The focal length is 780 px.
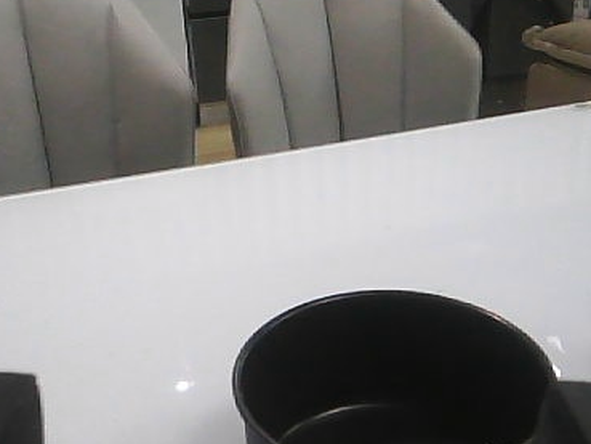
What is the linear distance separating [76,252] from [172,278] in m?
0.116

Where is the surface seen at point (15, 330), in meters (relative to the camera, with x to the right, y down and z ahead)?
(-0.227, 0.088, 0.635)

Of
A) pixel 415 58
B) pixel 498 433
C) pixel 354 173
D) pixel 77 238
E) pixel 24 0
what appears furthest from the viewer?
pixel 415 58

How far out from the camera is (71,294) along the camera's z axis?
2.252ft

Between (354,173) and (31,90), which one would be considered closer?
(354,173)

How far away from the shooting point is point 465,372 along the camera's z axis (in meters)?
0.478

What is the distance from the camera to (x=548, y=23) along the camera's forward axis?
86.19 inches

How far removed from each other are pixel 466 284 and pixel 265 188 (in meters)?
0.292

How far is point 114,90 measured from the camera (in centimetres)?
134.7

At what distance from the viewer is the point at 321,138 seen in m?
1.482

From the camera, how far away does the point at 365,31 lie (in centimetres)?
146.8

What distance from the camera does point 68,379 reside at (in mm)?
572

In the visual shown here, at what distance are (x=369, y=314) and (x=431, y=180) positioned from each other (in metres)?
0.432

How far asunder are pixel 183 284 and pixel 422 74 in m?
0.899

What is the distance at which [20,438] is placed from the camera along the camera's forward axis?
95mm

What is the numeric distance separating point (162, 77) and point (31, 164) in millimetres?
278

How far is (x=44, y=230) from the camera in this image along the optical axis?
0.808m

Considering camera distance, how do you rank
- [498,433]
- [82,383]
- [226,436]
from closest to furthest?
[498,433] → [226,436] → [82,383]

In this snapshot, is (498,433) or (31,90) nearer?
(498,433)

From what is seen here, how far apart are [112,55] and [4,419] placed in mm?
1311

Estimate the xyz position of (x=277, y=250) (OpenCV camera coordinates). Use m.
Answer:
(-0.017, 0.028, 0.749)

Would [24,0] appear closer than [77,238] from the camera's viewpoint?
No

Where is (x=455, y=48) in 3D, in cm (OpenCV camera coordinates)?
(28.7, -31.0, 142.7)
